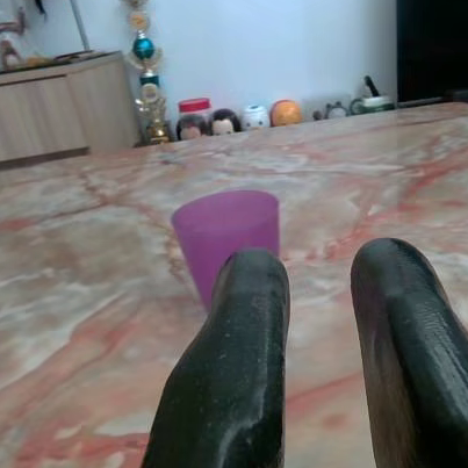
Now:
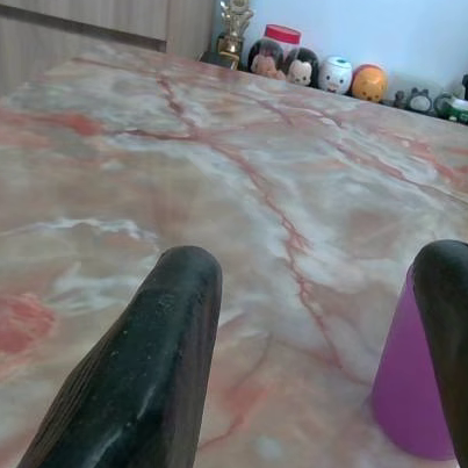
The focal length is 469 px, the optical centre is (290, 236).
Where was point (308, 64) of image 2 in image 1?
[227, 120]
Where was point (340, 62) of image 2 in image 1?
[253, 108]
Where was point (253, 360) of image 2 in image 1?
[129, 313]
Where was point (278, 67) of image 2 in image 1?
[202, 133]
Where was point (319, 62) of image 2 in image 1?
[237, 115]
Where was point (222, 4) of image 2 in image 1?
[138, 101]
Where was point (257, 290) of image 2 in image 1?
[138, 276]
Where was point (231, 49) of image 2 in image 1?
[159, 133]
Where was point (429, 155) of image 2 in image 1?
[304, 149]
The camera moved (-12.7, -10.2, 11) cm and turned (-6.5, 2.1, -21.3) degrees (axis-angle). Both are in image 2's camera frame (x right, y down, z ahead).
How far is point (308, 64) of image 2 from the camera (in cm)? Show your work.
Match in image 1: (227, 120)
Lens distortion: small
Without the rotation = (227, 120) rotated by (6.5, -2.1, 21.3) degrees = (266, 43)
Disparity in x = 266 - 308 = -42 px
Pixels from centre = 266 - 290 = -24 px
Depth = (focal length × move right - pixels from centre × move ahead) / disparity = (469 × (-12.7) - (-24) × 11) / (-42) = (-5956.3 - (-264)) / (-42) = -5692.3 / (-42) = 135.5 cm
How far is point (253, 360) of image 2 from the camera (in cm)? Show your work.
Match in image 1: (129, 313)
Lens distortion: small
Without the rotation = (129, 313) rotated by (6.5, -2.1, 21.3) degrees = (103, 194)
Disparity in y = 194 - 360 = -166 px
Pixels from centre = 194 - 236 = -42 px
Depth = (focal length × move down - pixels from centre × move ahead) / disparity = (469 × (-10.2) - (-42) × 11) / (-166) = (-4783.8 - (-462)) / (-166) = -4321.8 / (-166) = 26.0 cm
